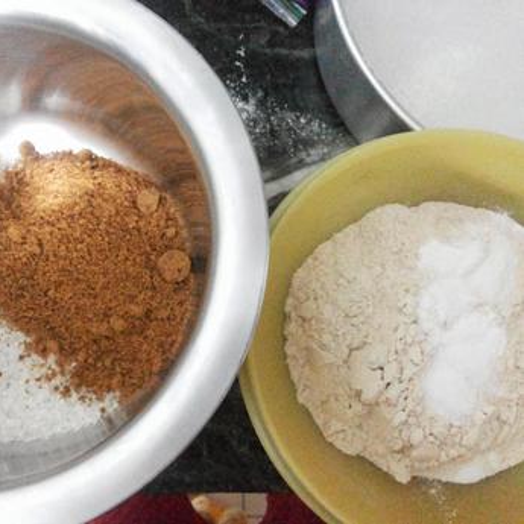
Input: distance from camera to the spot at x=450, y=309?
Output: 56.5 centimetres.
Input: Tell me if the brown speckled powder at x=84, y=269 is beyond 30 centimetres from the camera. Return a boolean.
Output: True
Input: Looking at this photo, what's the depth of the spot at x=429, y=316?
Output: 56.3 centimetres.
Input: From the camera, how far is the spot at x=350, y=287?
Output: 57.0 centimetres.
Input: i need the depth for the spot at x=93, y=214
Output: 58.8 centimetres.
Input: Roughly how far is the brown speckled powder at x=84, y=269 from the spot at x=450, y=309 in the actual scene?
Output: 16.5 centimetres.
